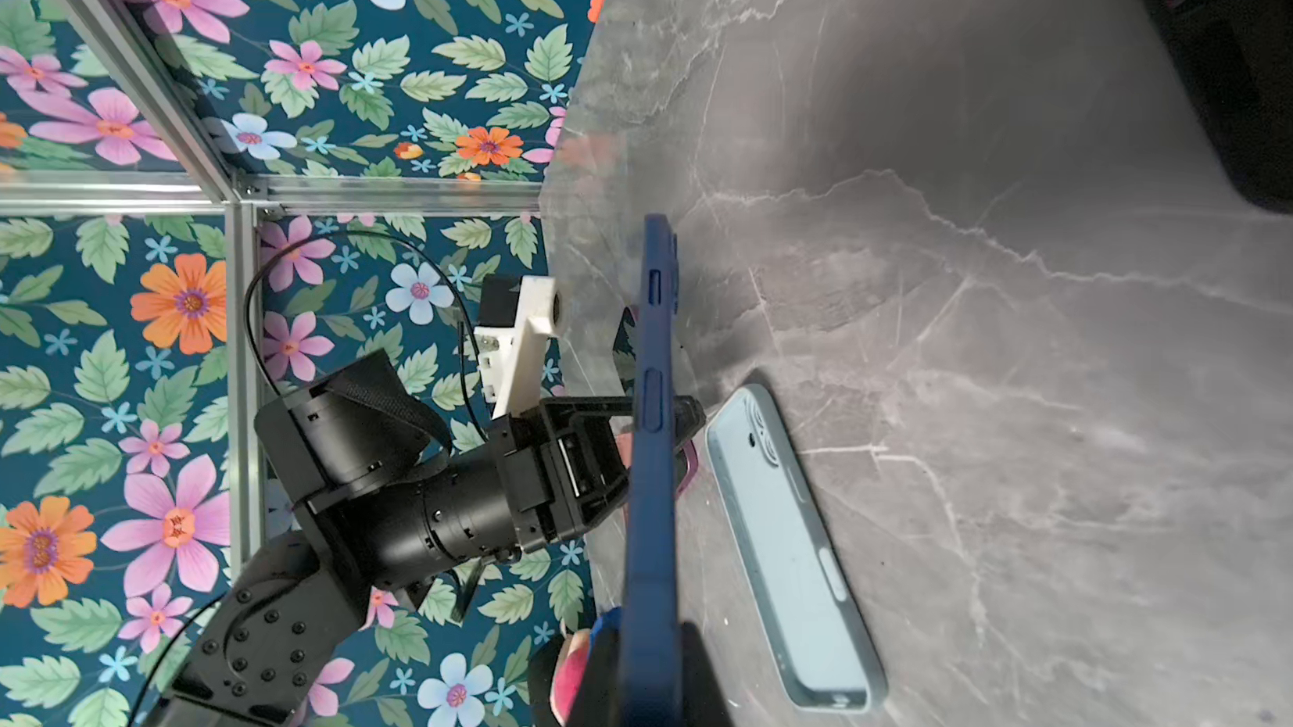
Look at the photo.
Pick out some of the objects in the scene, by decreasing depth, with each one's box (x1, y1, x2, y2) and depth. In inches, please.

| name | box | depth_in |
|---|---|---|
| pink object | [260, 216, 335, 291] | 28.1 |
| pink object | [263, 312, 334, 381] | 27.1 |
| pink object | [119, 421, 190, 478] | 24.2 |
| pink object | [102, 455, 230, 596] | 24.0 |
| pink object | [118, 583, 192, 654] | 23.1 |
| pink object | [20, 88, 175, 166] | 21.5 |
| pink object | [266, 40, 346, 91] | 20.7 |
| light blue phone case | [707, 385, 887, 712] | 10.2 |

